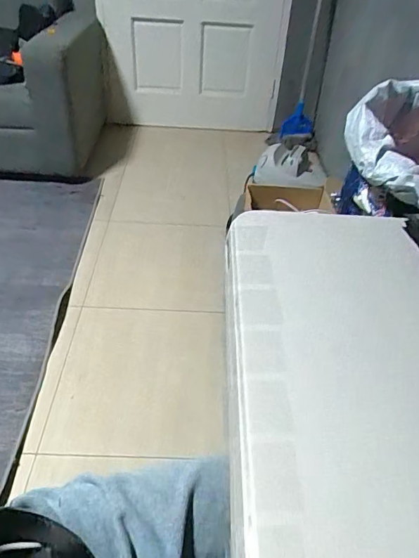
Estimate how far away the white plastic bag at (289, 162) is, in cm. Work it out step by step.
Edges: (253, 170), (326, 176)
True size ≈ 26.5 cm
Size in pixels = √((326 − 253)² + (176 − 170)²) = 73 px
Focal length ≈ 440 px
Distance from the camera = focal length × true size / size in pixels = 440 × 26.5 / 73 = 159.7 cm
